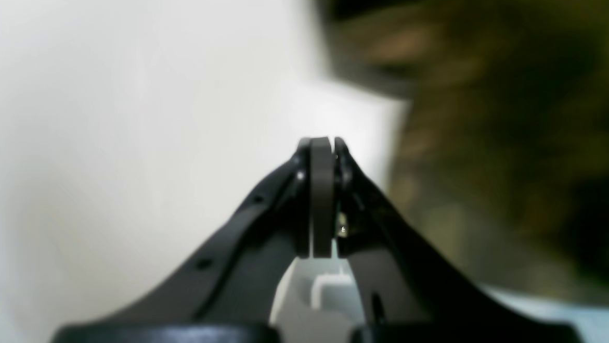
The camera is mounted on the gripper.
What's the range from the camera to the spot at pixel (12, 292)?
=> 18.9 cm
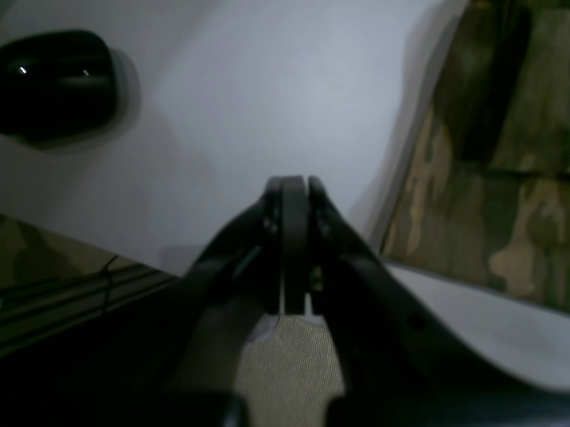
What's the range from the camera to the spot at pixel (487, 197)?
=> 16.7 cm
